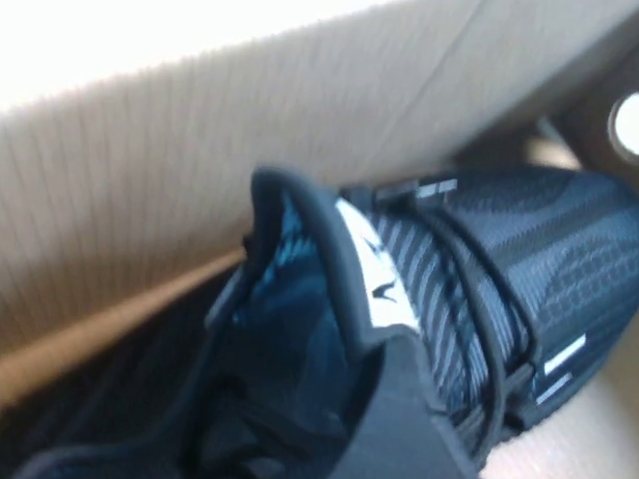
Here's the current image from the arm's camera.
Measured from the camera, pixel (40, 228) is 139 mm away.
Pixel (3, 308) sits 168 mm from the camera.
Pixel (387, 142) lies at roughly 205 mm from the camera.
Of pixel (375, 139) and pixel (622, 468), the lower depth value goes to pixel (375, 139).
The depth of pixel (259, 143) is 157 mm.
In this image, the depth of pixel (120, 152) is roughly 127 mm.
